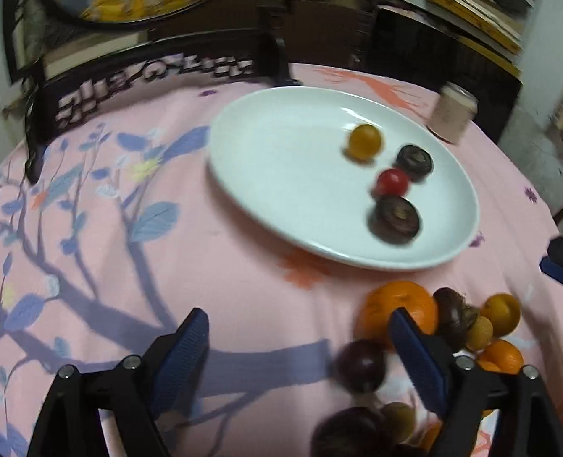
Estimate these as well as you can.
Along the viewing direction, how far away is the surface at (x=98, y=225)?
I'd estimate 17 cm.

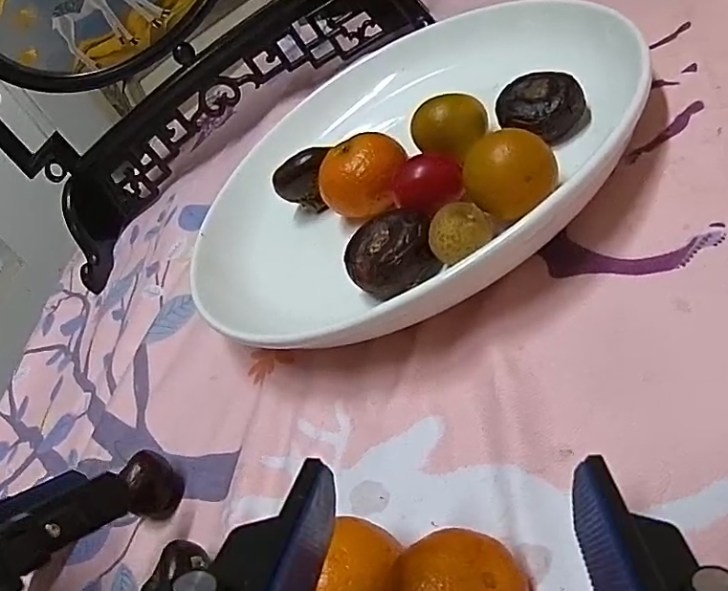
Along the viewing direction, how far away is the surface at (x=691, y=211)?
I'd estimate 19 cm.

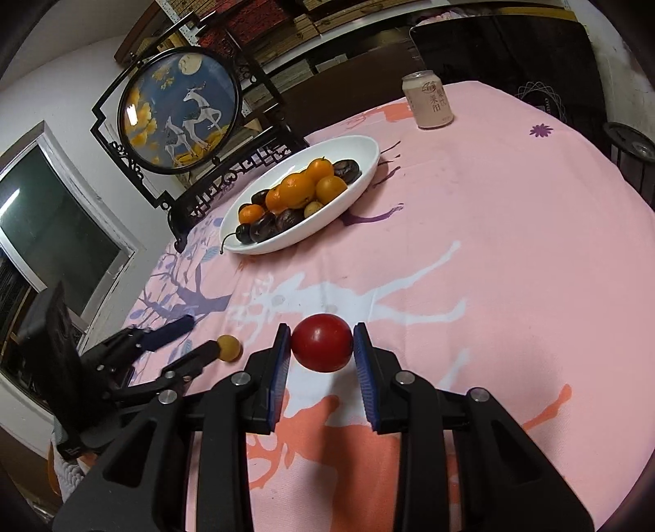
Along the viewing direction, how far away is the surface at (x=261, y=61)?
I'd estimate 87 cm.

